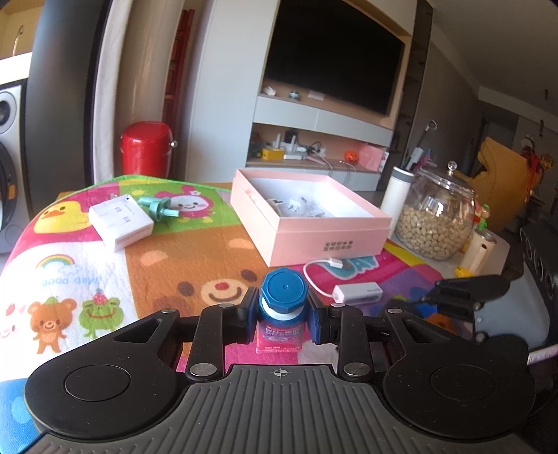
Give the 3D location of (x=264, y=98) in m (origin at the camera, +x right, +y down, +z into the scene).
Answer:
(-0.113, -0.937, 1.694)

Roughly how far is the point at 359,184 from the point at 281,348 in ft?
9.039

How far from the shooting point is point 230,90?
153.5 cm

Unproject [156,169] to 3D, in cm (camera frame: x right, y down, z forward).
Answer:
(-57.4, -27.9, 109.6)

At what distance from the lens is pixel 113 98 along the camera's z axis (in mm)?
839

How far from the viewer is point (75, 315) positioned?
0.579 ft

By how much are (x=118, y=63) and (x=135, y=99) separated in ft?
1.181

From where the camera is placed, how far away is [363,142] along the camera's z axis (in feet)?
8.791

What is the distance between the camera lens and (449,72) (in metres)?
2.817

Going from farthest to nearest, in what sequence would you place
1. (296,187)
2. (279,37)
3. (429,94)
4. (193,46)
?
(429,94)
(279,37)
(193,46)
(296,187)

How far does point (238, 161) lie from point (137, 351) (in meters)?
1.863

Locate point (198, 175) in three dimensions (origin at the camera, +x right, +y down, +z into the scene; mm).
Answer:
(-565, -375, 1720)

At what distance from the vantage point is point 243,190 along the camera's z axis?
1.329 ft

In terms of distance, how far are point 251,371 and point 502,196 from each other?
2.320 m

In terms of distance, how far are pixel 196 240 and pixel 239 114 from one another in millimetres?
1542

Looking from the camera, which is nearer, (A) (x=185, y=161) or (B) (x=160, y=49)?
(B) (x=160, y=49)

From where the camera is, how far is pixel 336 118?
2.129m

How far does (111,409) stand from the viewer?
0.040 m

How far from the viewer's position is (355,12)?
5.531 feet

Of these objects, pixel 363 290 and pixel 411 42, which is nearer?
pixel 363 290

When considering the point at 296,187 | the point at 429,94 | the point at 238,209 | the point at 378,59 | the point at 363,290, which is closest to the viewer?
the point at 363,290

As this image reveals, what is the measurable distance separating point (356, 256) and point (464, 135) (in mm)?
5207

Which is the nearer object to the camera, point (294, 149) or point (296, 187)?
point (296, 187)
